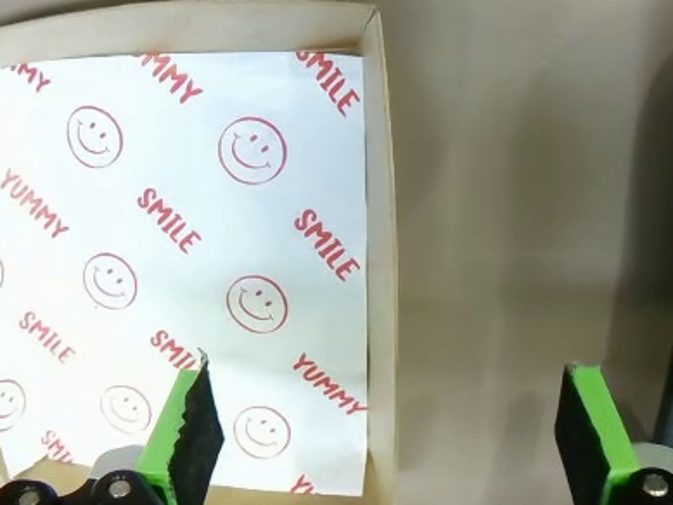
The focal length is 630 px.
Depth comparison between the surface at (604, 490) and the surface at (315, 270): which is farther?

surface at (315, 270)

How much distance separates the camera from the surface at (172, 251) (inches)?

6.6

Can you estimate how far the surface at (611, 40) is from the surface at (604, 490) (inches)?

4.0

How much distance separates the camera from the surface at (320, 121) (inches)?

5.9

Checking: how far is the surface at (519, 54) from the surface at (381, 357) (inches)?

3.4

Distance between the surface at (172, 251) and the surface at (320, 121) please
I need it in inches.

2.2

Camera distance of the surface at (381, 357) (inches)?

6.6

